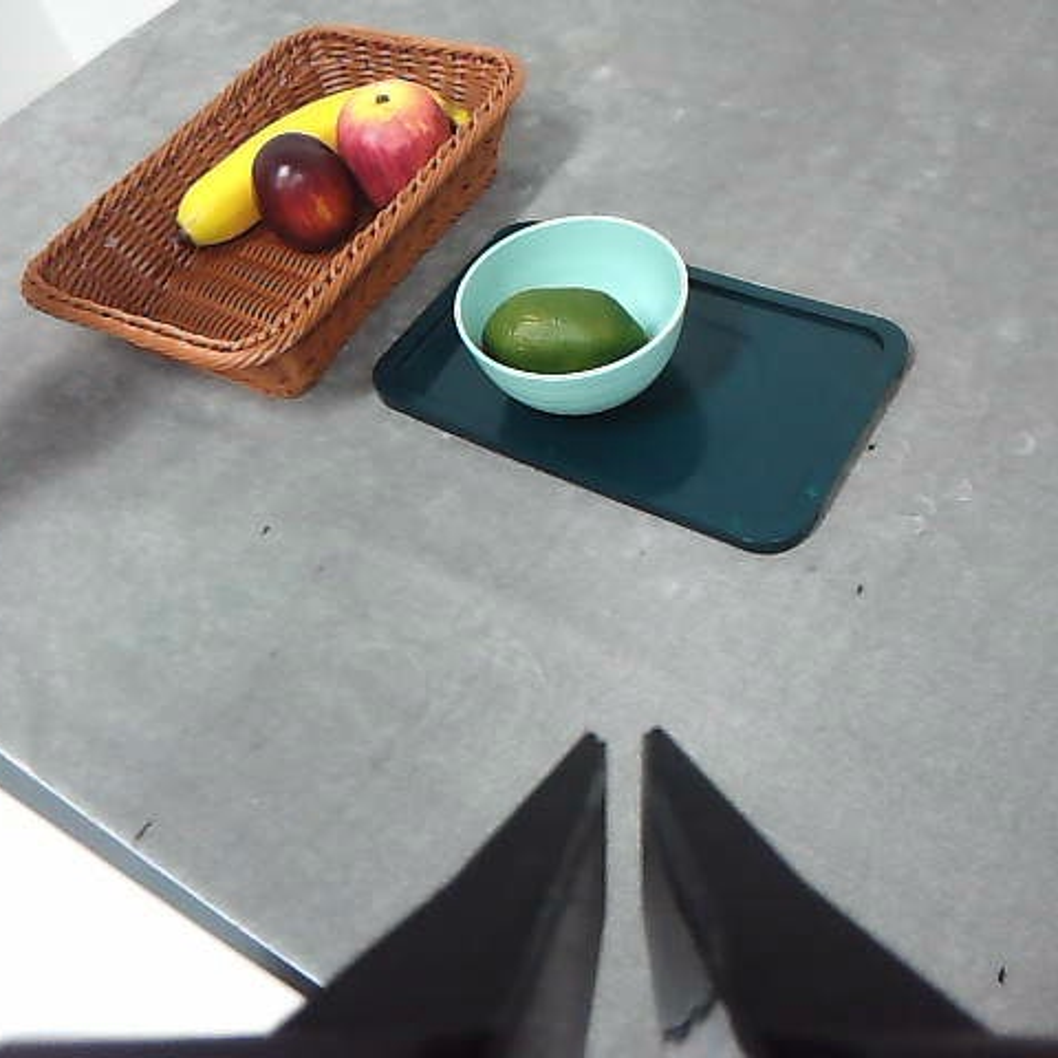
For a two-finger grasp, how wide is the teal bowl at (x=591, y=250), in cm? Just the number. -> 11.7
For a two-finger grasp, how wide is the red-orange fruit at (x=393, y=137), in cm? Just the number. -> 7.1
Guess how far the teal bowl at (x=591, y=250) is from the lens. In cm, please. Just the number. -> 53.7
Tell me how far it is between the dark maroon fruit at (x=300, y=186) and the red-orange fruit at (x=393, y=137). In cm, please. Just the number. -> 6.1
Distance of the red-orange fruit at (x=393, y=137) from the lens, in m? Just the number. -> 0.590
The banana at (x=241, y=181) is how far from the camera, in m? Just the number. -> 0.609
